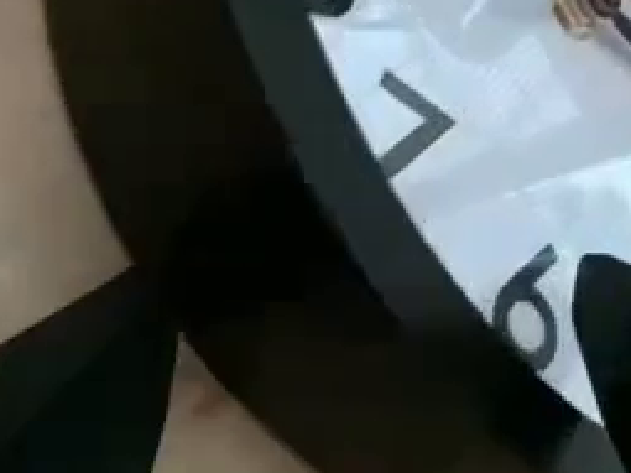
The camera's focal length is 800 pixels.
Give the depth of the point at (194, 120) relative to the camera. Answer in inches. Return JSON. Answer: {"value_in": 3.8}
Where along the depth axis is the point at (38, 65), counting from the camera in inches? Return JSON. Answer: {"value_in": 4.6}
the point at (456, 325) vs the point at (11, 437), which is further away
Return JSON. Answer: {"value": "point at (456, 325)"}
Which of the two, the point at (90, 159) or the point at (285, 132), is further from the camera? Return JSON. Answer: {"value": "point at (90, 159)"}
How far from the camera would you say the point at (315, 152) is in inches? Return JSON. Answer: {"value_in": 3.5}
